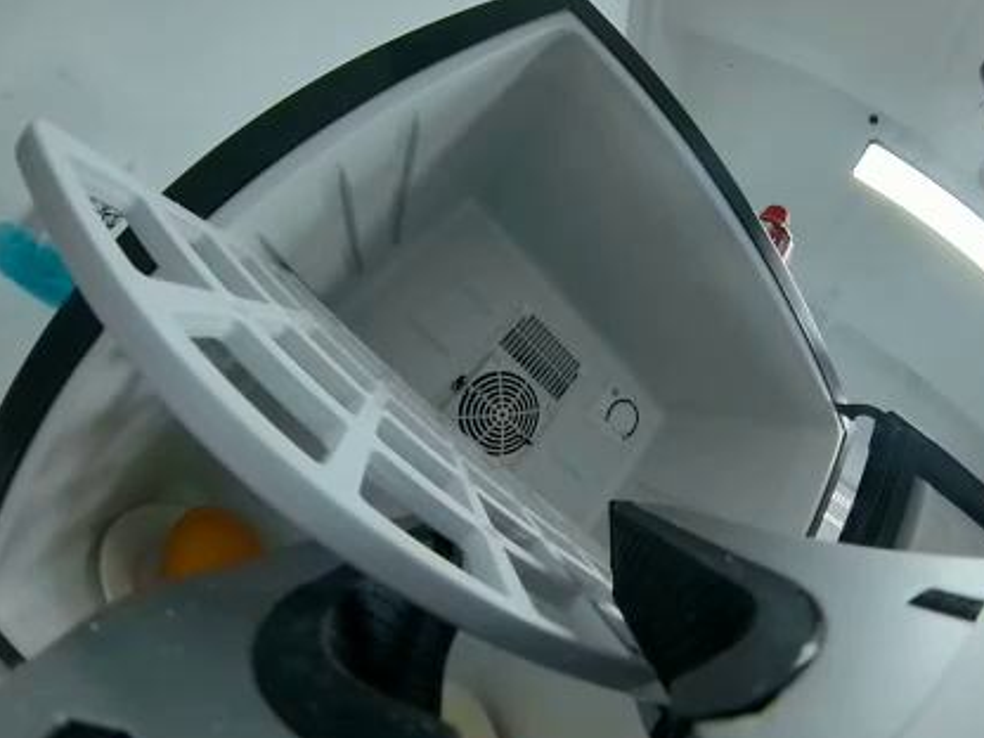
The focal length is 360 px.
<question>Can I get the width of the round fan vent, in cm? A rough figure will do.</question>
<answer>Roughly 8 centimeters.</answer>
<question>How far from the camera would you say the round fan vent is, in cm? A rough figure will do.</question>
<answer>Roughly 32 centimeters.</answer>
